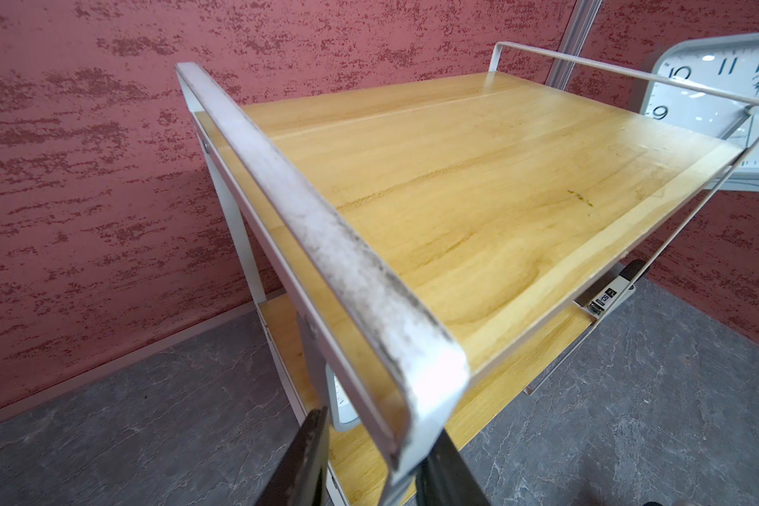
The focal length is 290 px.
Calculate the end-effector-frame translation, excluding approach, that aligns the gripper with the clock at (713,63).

26.4 cm to the right; 11.1 cm up

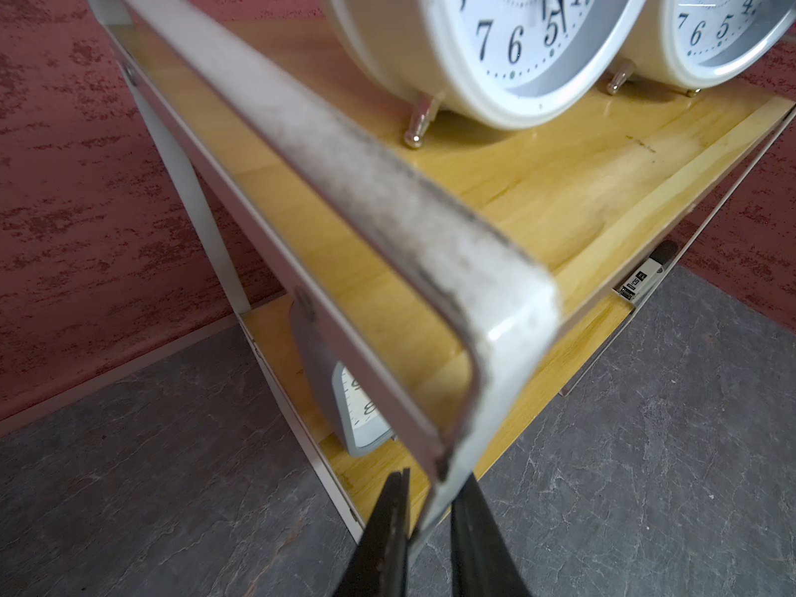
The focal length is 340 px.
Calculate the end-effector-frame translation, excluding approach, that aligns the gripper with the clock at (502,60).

1.9 cm to the right; 10.0 cm up

